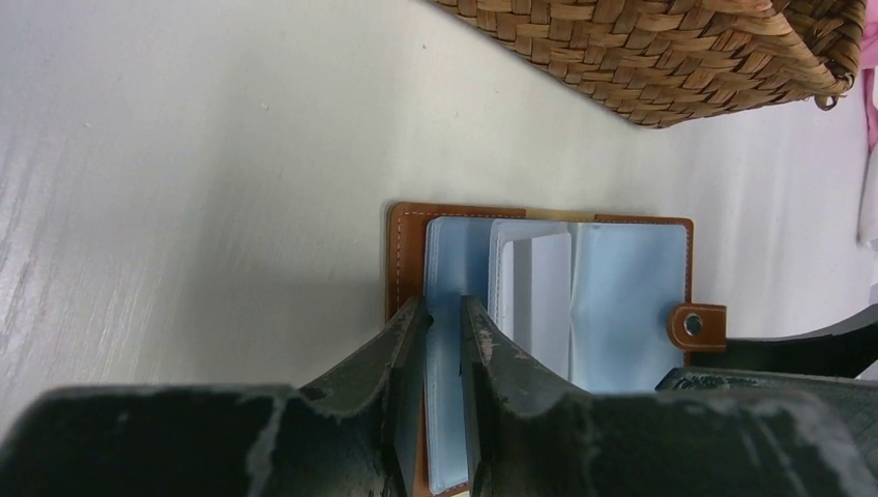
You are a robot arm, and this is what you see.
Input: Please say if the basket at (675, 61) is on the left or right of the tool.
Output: Right
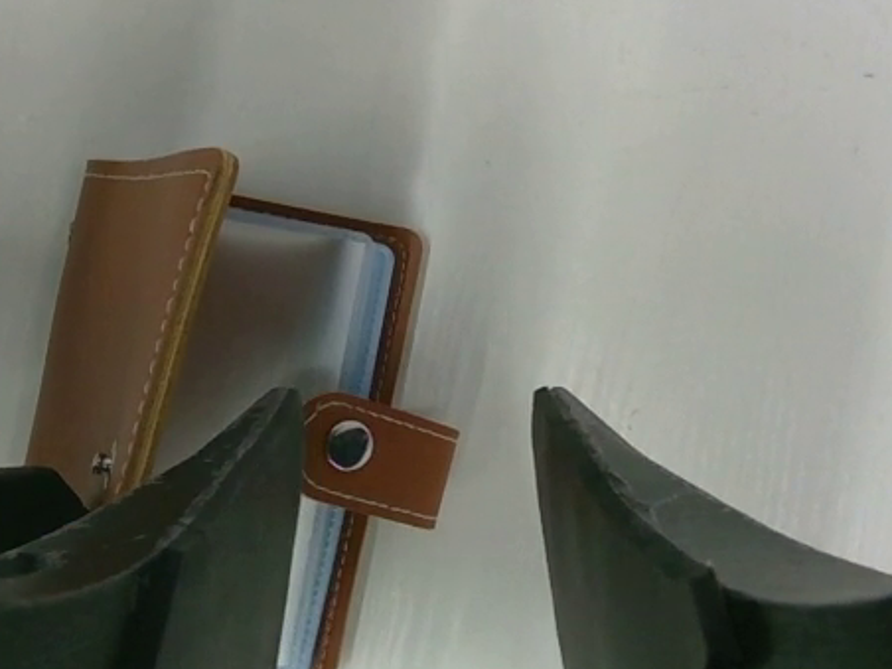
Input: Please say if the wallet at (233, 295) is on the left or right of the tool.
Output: Left
